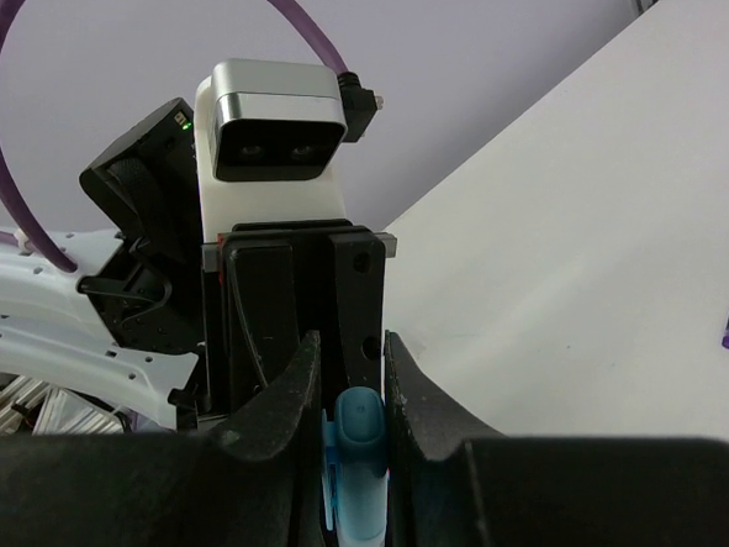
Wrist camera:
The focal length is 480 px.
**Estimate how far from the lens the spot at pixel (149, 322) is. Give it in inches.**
11.1 in

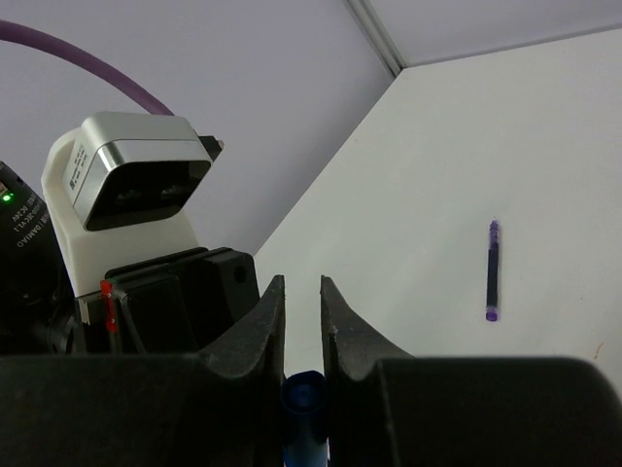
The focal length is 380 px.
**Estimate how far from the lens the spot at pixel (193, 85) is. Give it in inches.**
25.0 in

